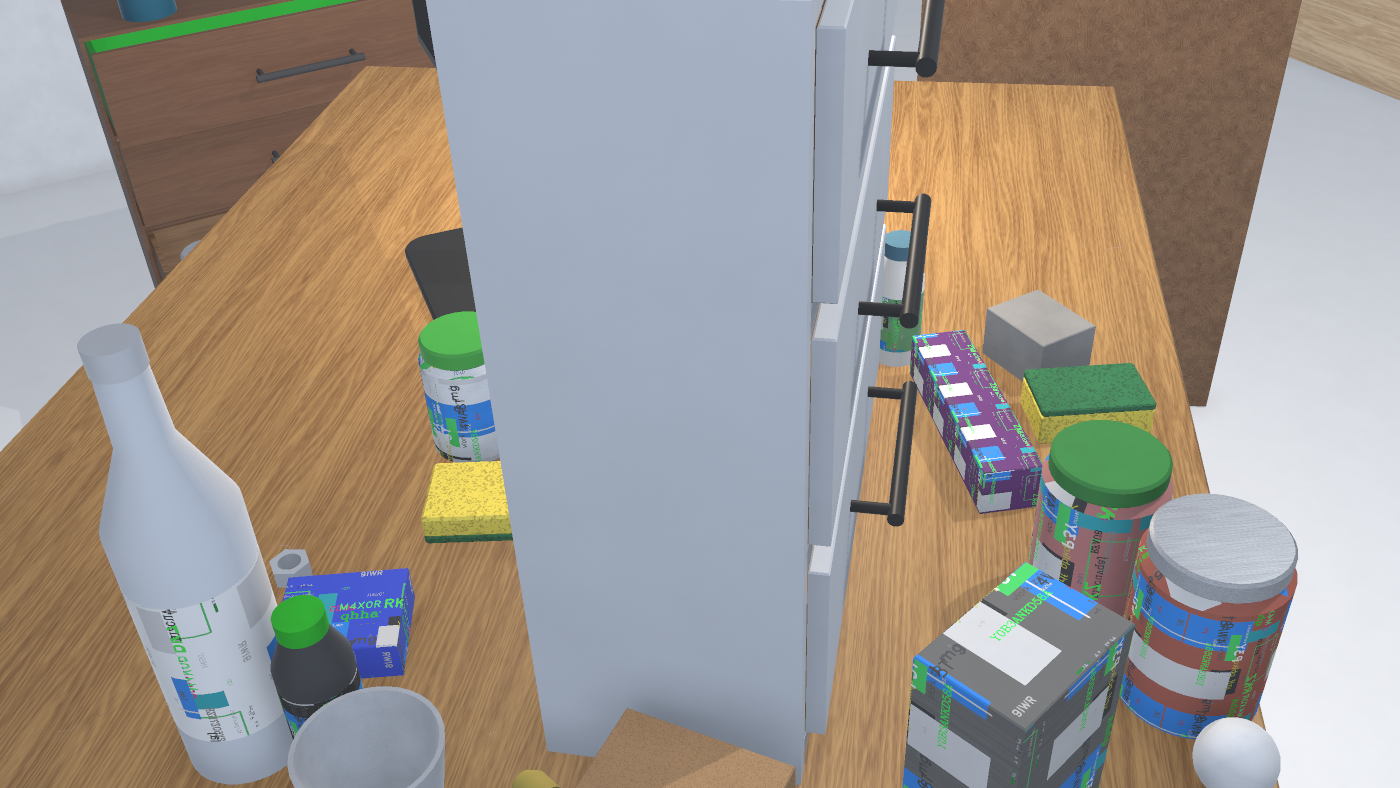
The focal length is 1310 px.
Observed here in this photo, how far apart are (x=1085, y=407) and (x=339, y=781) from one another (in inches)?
24.13

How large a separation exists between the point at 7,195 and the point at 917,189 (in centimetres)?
250.0

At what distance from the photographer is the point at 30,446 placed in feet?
3.565

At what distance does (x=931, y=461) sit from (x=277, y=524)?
0.507 metres

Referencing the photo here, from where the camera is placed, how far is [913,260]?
0.801 meters

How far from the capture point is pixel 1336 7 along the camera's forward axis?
3276mm

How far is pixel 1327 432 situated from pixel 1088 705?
1.706 m

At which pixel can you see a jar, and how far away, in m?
[1206,611], 0.735 m

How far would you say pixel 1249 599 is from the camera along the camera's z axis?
2.388 ft

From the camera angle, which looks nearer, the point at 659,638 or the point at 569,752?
the point at 659,638

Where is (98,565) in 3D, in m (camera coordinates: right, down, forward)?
(-0.444, 0.127, 0.965)

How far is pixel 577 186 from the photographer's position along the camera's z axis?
0.572 metres

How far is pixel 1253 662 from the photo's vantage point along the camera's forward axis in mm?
757

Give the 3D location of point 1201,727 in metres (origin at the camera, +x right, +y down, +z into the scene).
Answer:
(0.302, 0.201, 0.786)

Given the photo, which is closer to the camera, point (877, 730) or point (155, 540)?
point (155, 540)

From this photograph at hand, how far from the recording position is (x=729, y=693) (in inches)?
29.44

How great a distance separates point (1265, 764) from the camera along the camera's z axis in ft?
2.415

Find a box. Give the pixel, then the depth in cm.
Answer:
(1036,335), 108.1 cm

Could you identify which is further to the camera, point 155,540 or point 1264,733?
point 1264,733
